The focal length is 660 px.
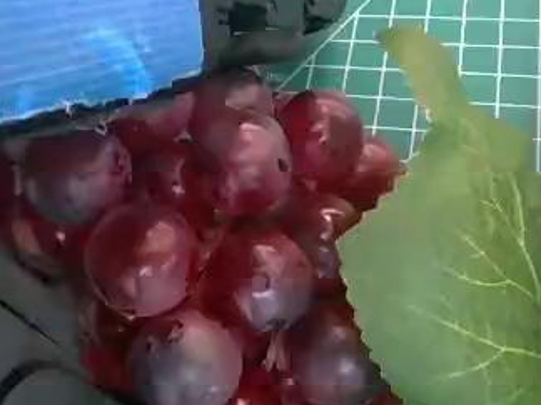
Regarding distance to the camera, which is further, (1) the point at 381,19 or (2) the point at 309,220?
(1) the point at 381,19

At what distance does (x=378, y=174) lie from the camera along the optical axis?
138mm

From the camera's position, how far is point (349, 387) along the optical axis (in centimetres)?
11.6

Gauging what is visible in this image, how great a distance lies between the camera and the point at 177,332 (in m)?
0.107

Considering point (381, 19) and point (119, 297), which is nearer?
point (119, 297)

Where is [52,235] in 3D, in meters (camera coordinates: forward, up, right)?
(0.104, -0.005, -0.036)

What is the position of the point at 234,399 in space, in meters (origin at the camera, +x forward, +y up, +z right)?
(0.114, -0.035, -0.006)

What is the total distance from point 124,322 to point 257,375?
0.027 m

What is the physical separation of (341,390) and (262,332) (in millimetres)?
17

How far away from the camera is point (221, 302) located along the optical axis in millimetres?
114

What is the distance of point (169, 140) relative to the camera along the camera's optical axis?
11.5 cm

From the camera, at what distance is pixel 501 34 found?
198 millimetres

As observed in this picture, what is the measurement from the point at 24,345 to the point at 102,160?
31 mm

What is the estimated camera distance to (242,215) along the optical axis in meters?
0.117

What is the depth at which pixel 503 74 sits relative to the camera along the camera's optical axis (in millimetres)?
190

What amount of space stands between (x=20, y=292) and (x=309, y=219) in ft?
0.183

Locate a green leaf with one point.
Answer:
(460, 275)
